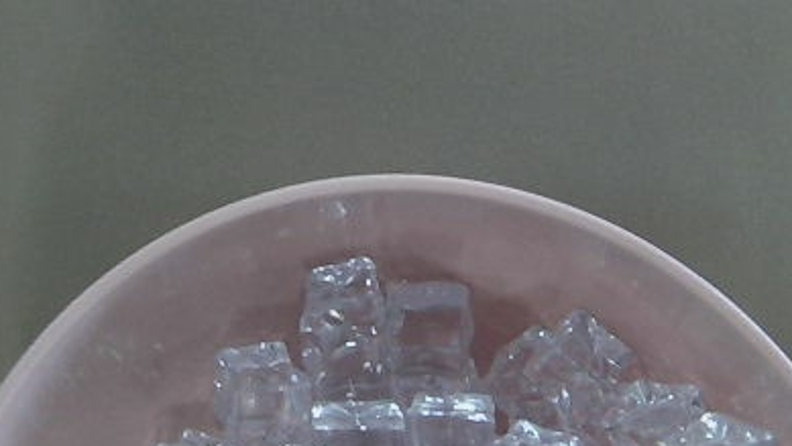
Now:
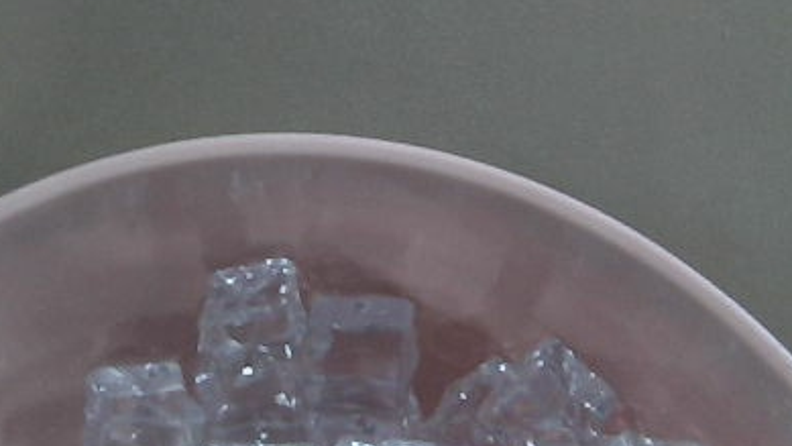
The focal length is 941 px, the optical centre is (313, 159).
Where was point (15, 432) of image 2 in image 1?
[162, 401]
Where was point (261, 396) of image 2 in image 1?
[352, 364]
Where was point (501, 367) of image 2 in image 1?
[540, 334]
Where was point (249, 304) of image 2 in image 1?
[340, 295]
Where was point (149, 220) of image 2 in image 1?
[269, 240]
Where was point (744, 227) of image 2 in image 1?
[737, 207]
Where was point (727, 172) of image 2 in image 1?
[721, 162]
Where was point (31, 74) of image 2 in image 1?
[142, 112]
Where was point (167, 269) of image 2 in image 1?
[278, 273]
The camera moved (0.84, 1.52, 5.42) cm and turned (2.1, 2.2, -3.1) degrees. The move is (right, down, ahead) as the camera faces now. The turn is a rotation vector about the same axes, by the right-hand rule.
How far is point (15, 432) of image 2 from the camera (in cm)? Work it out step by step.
Same point in image 1: (162, 401)
Lens distortion: small
Corrected for the turn = (162, 401) rotated by (-2.1, -2.2, 3.1) degrees = (109, 430)
Parallax in x = 109 - 15 = 94 px
Pixels from centre = 109 - 313 = -204 px
Depth = (focal length * move right - pixels from centre * move ahead) / parallax = (941 * 0.84 - (-204) * 5.42) / 94 = (790.44 - (-1105.68)) / 94 = 1896.12 / 94 = 20.2 cm
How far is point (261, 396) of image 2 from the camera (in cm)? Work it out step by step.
Same point in image 1: (352, 364)
Lens distortion: small
Corrected for the turn = (352, 364) rotated by (-2.1, -2.2, 3.1) degrees = (304, 401)
Parallax in x = 304 - 261 = 43 px
Pixels from centre = 304 - 313 = -9 px
Depth = (focal length * move right - pixels from centre * move ahead) / parallax = (941 * 0.84 - (-9) * 5.42) / 43 = (790.44 - (-48.78)) / 43 = 839.22 / 43 = 19.5 cm
